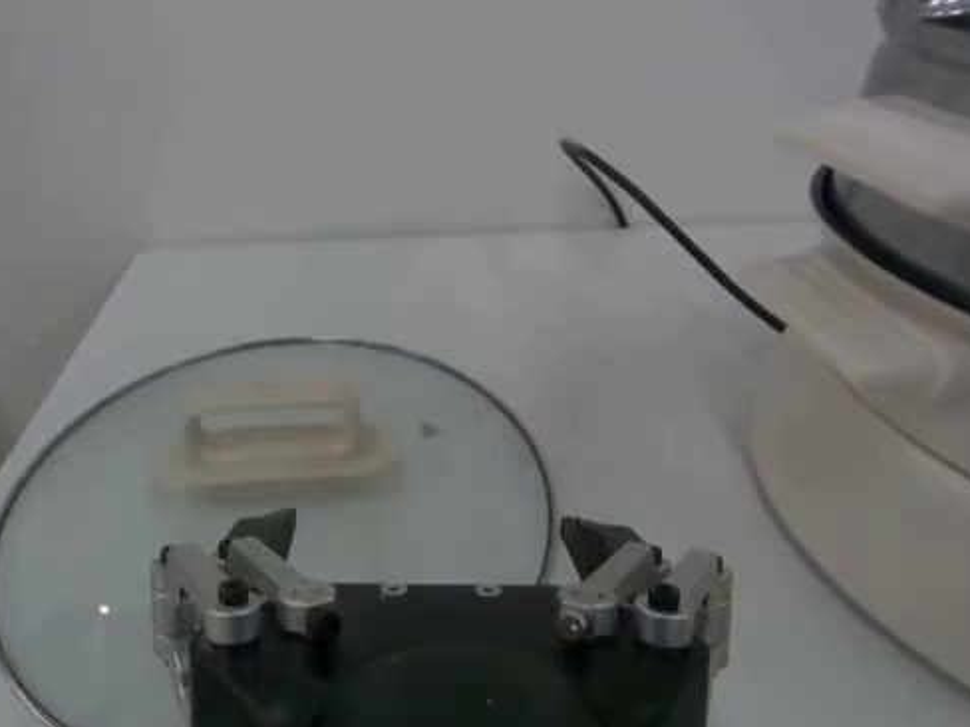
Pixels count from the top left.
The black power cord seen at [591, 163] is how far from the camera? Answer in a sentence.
It's roughly 50.4 cm from the lens.

